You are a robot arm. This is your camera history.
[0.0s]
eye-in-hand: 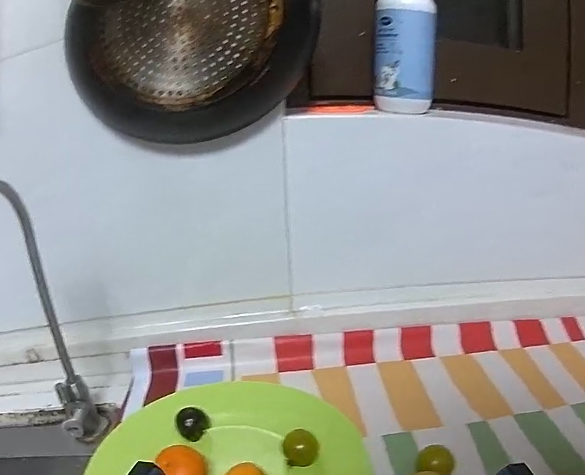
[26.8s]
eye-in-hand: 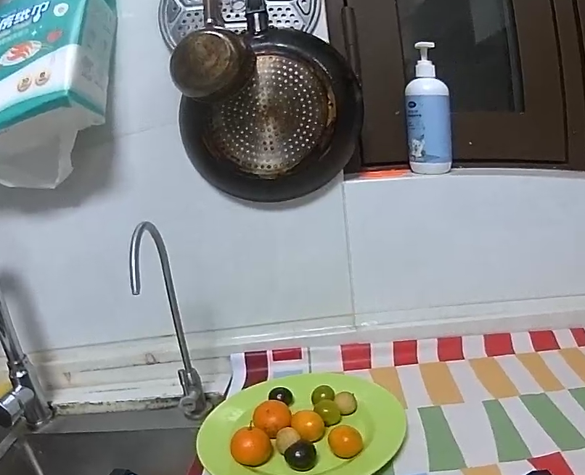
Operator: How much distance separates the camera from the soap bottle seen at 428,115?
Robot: approx. 0.562 meters
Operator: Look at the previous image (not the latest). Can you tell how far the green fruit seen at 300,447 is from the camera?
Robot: approx. 0.298 meters
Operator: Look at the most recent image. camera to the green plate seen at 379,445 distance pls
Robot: approx. 0.382 meters
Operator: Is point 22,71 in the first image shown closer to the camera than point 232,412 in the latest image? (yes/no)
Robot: yes
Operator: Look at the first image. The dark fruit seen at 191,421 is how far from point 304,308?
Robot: approx. 0.182 meters
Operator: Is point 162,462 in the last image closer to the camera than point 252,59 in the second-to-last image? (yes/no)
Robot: no
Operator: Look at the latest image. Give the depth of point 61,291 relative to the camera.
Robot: approx. 0.626 meters
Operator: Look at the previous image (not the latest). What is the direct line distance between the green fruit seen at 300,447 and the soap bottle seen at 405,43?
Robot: approx. 0.378 meters
